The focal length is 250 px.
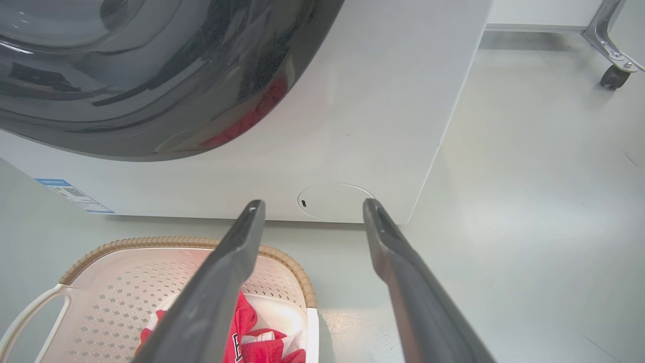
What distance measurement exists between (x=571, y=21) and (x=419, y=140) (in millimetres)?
820

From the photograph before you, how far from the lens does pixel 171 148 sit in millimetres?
240

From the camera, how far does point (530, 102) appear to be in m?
0.606

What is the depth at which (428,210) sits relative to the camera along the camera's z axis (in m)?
0.454

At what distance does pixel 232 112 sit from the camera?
0.662ft

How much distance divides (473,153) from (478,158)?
0.015m

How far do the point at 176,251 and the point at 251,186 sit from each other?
0.122 meters

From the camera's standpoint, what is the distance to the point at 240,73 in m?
0.177

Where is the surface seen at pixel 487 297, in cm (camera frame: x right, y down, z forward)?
(24.1, 14.0, 35.7)

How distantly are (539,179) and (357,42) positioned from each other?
49.1cm

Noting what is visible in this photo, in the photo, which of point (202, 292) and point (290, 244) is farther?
point (290, 244)

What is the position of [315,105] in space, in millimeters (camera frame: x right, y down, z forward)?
(-6, -89, 231)

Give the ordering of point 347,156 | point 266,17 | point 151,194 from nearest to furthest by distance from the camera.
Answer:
point 266,17
point 347,156
point 151,194

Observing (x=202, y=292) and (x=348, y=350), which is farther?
(x=348, y=350)

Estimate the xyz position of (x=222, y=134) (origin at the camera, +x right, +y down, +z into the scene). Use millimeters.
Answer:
(-90, -60, 223)

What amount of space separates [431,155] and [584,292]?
0.326 m

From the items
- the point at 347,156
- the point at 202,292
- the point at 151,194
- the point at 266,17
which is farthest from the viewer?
the point at 151,194

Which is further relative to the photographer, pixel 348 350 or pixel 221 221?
pixel 221 221

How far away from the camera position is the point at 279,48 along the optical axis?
6.38 inches

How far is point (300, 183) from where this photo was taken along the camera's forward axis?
33.2cm

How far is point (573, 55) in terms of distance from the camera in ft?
2.352

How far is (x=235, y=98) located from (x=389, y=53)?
124mm

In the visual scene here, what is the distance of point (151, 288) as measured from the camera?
0.335 metres
